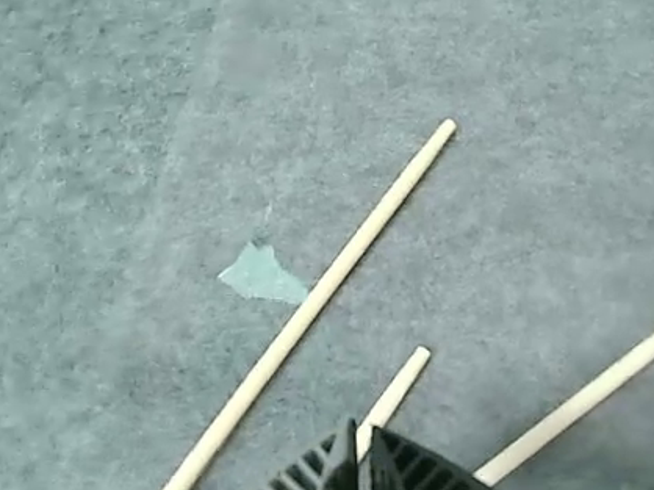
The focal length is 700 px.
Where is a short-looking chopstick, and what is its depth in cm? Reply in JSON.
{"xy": [399, 381], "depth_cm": 20.1}
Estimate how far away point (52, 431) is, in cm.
21.3
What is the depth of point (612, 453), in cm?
18.7
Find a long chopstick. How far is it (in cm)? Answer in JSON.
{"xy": [279, 357], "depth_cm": 20.9}
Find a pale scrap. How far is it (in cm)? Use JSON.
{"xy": [263, 277], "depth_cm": 22.1}
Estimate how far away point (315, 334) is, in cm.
21.2
